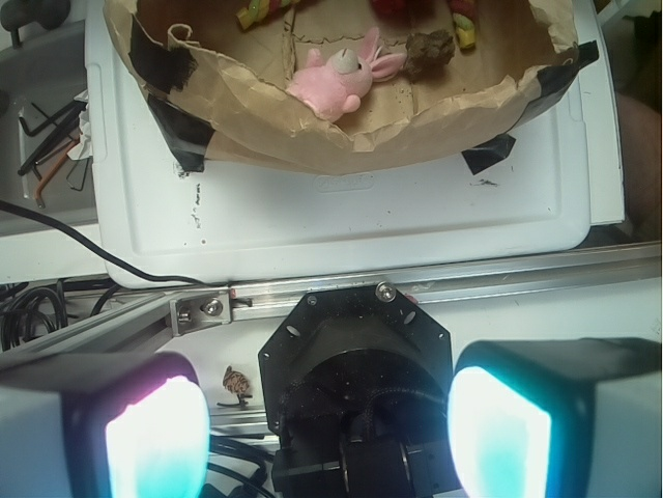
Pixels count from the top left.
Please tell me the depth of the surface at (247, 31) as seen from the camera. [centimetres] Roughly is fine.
Its depth is about 26 centimetres.
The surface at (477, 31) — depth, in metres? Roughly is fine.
Estimated at 0.24 metres.
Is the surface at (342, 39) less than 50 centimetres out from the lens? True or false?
True.
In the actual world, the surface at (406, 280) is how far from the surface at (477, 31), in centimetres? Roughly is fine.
Looks like 19 centimetres.
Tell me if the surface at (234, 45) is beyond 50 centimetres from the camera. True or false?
False.
